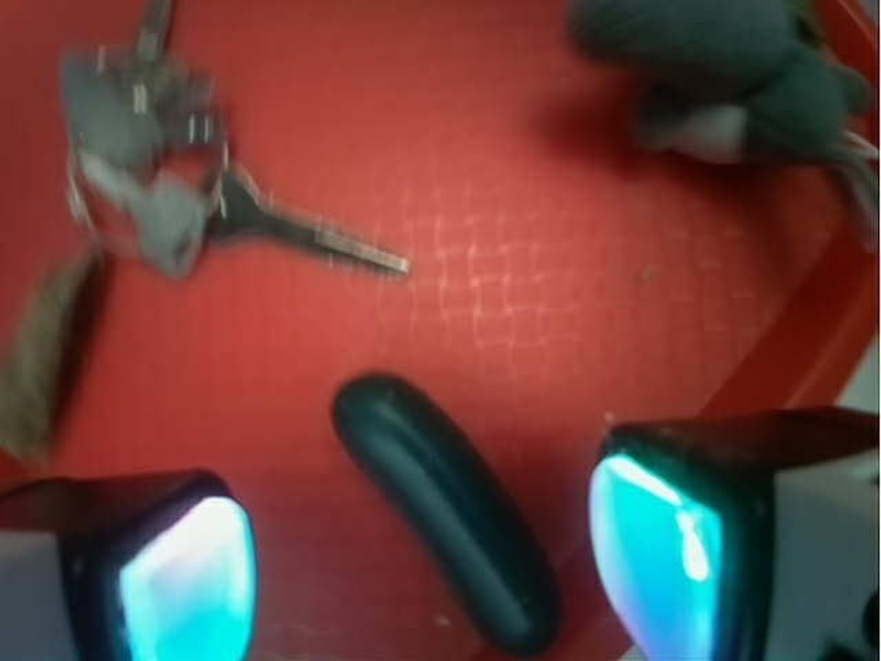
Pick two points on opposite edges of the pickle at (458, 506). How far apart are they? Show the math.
Physical span ≈ 2.1 cm
Edges: (418, 536), (496, 479)
Span in the image = √((496 − 418)² + (536 − 479)²) = 97 px
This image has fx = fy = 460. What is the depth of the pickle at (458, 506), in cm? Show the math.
Depth = focal length × physical span ÷ span in the image = 460 × 2.1 ÷ 97 = 10.0 cm
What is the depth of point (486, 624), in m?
0.098
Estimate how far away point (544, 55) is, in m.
0.121
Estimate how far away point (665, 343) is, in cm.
11.4
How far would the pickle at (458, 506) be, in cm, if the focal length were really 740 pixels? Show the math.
Depth = focal length × physical span ÷ span in the image = 740 × 2.1 ÷ 97 = 16.0 cm
